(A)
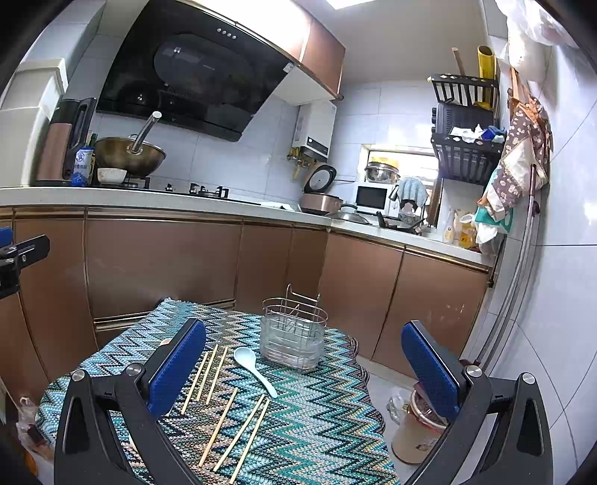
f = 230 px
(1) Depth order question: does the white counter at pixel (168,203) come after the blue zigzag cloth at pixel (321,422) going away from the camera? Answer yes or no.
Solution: Yes
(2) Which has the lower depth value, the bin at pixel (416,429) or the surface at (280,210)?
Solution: The bin at pixel (416,429)
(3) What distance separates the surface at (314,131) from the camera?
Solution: Roughly 1.602m
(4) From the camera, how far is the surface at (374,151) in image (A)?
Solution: Roughly 1.754m
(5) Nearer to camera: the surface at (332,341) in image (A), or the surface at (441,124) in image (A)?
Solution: The surface at (332,341) in image (A)
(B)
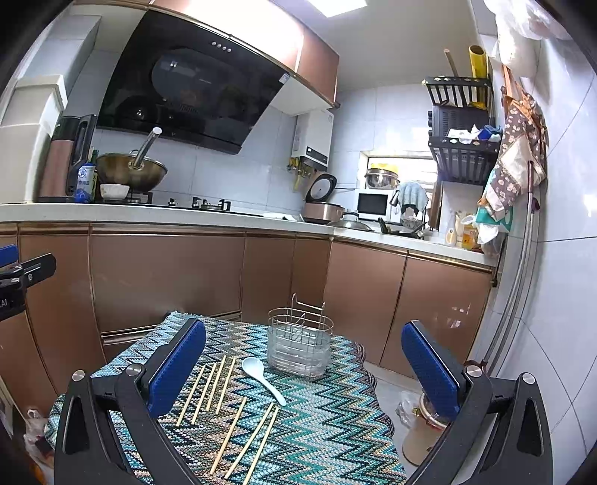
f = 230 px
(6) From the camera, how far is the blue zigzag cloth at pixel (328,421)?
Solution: Roughly 0.337m
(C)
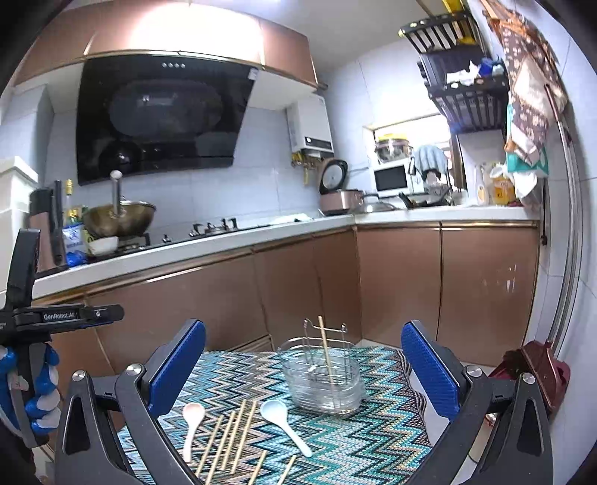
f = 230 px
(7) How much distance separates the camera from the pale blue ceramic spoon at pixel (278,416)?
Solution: Roughly 0.356m
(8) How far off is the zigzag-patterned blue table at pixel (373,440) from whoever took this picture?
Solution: Roughly 0.274m
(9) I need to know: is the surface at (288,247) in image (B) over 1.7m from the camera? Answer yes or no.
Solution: No
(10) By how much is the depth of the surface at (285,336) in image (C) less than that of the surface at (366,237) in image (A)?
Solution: 0.297m
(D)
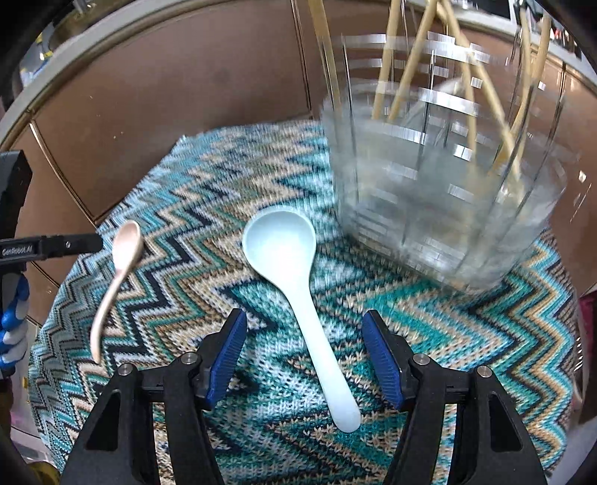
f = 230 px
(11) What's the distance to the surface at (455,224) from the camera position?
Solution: Roughly 0.095m
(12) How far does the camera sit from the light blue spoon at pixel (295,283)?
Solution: Roughly 0.143m
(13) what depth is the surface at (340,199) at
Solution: Roughly 0.150m
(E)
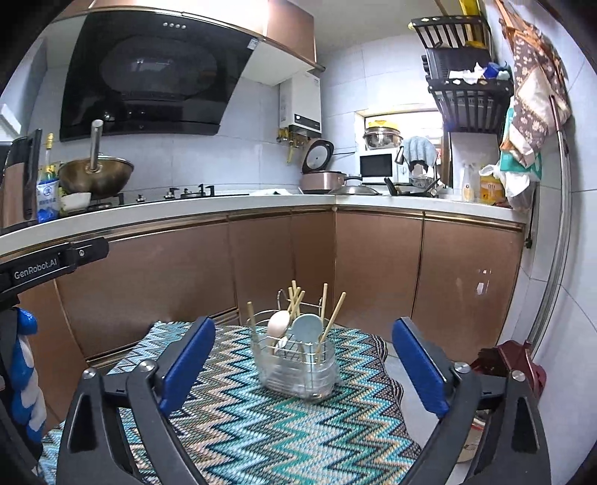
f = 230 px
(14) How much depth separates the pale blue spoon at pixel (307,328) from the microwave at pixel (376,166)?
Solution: Roughly 1.102m
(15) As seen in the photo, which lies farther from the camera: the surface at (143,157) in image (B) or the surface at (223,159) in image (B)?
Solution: The surface at (223,159) in image (B)
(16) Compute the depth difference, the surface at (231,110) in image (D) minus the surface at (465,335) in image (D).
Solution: Roughly 0.273m
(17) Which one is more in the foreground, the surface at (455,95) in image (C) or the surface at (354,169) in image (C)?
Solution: The surface at (455,95) in image (C)
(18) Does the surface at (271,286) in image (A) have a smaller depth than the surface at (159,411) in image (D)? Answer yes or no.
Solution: No
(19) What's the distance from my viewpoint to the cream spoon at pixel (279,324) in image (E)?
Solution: Roughly 0.349m
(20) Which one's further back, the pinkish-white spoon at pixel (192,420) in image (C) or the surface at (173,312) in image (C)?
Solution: The surface at (173,312) in image (C)
